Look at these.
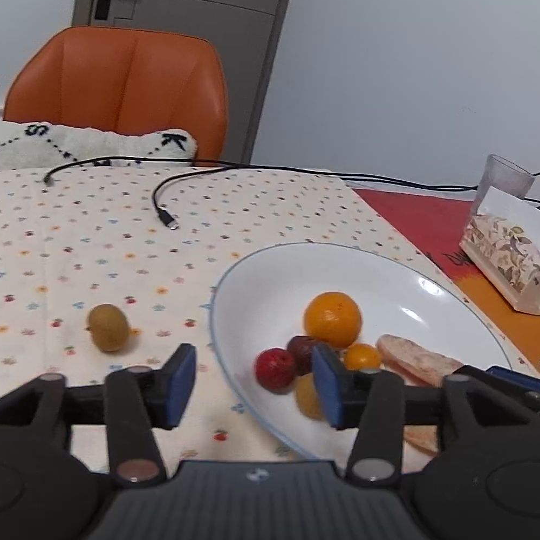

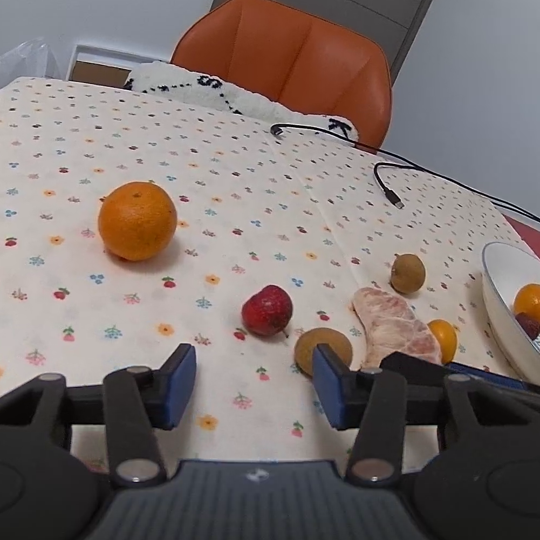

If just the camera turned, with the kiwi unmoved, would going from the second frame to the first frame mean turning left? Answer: no
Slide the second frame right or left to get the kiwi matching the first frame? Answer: left
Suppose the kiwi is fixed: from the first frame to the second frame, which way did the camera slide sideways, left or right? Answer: left
